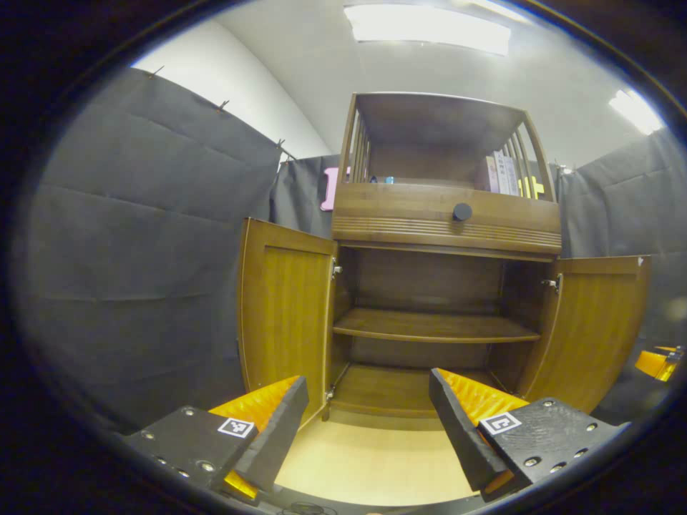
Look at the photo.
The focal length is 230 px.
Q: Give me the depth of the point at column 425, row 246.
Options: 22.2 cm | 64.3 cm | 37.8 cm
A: 37.8 cm
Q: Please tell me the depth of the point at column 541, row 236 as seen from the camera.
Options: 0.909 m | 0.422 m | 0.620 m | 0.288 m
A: 0.288 m
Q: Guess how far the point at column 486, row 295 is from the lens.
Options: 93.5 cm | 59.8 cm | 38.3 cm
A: 59.8 cm
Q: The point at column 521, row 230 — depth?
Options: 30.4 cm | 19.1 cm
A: 30.4 cm
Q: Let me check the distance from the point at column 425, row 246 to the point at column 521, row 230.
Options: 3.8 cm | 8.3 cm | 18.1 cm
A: 18.1 cm
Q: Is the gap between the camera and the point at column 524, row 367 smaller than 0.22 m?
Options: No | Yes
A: No
